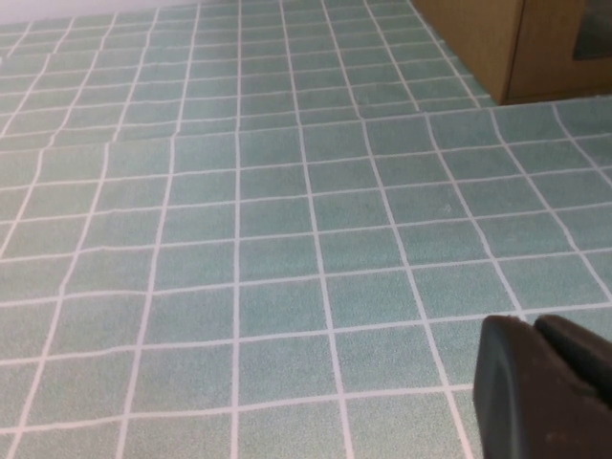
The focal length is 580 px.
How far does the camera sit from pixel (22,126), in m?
Estimated at 0.462m.

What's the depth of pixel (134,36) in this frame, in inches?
23.6in from the camera.

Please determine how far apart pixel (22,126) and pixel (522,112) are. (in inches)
approx 15.2in

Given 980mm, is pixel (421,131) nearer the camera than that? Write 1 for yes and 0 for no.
1

